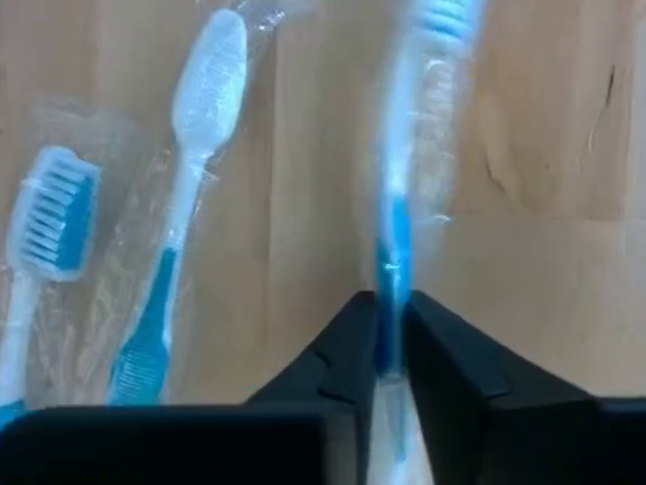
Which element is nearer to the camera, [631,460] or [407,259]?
[631,460]

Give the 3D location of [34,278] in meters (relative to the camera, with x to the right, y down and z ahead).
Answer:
(-0.071, 0.009, 0.113)

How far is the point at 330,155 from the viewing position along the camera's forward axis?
10.3 centimetres

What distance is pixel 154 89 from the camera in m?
0.107

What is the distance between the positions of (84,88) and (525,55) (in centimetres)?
10.5

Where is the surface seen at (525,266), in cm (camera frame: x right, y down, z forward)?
(4.8, 0.6, 10.0)

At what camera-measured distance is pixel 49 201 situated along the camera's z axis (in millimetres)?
109

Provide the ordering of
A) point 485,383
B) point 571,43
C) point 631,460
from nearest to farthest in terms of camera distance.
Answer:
point 631,460 < point 485,383 < point 571,43

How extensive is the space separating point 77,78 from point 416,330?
0.099m

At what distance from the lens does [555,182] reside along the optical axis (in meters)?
0.098

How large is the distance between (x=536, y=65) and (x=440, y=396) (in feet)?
0.251

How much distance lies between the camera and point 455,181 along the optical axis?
0.330 ft

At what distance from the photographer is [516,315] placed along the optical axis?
0.102m

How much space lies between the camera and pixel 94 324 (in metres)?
0.112

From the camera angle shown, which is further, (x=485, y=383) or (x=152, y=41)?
(x=152, y=41)

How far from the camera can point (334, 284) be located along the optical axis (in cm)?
10.5

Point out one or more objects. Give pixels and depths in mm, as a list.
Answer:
- plastic-wrapped blue-and-white toothbrush [397, 202]: 100 mm

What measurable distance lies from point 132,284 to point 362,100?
0.233 ft
